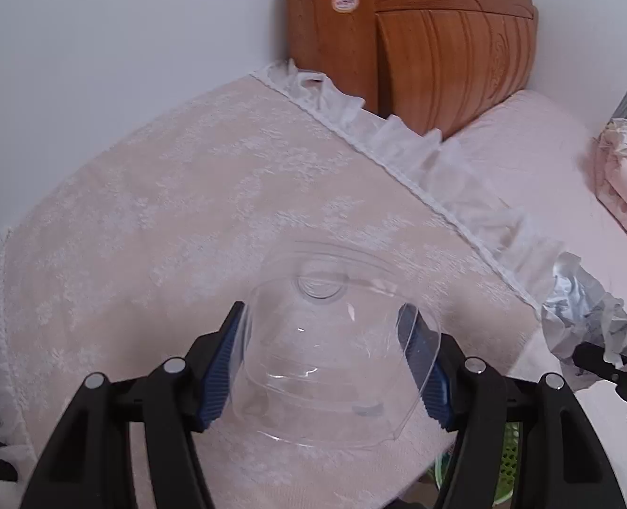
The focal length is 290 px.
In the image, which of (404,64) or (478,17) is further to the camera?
(478,17)

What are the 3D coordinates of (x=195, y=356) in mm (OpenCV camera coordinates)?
(-38, 33, 84)

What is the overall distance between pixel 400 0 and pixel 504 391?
0.62 metres

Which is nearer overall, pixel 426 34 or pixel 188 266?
pixel 188 266

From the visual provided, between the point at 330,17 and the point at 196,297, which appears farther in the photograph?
the point at 330,17

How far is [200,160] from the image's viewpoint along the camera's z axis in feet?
1.13

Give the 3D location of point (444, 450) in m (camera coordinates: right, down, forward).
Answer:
(0.106, 0.165, 0.184)

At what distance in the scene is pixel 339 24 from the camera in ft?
1.17

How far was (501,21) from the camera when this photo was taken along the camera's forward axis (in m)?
0.58

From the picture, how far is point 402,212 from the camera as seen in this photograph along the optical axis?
296 millimetres

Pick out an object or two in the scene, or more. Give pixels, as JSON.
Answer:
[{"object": "clear plastic bottle", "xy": [324, 357]}]

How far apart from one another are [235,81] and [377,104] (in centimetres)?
28.6

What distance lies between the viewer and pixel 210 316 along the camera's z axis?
0.817 feet

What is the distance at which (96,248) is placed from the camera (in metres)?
0.28

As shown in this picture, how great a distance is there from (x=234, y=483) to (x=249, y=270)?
0.20 meters

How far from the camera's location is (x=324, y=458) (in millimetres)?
189

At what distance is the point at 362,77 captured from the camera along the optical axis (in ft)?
1.52

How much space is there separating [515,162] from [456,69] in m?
0.42
